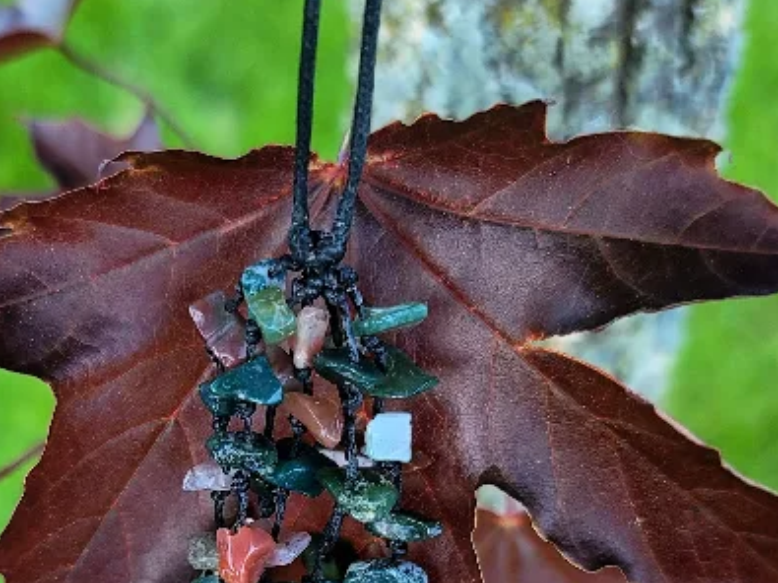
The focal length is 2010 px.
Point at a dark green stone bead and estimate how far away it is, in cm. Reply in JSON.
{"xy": [375, 375], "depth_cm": 23.1}
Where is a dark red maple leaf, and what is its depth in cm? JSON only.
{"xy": [483, 349], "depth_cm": 24.4}
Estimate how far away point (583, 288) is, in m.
0.239
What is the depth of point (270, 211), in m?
0.246
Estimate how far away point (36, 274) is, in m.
0.238
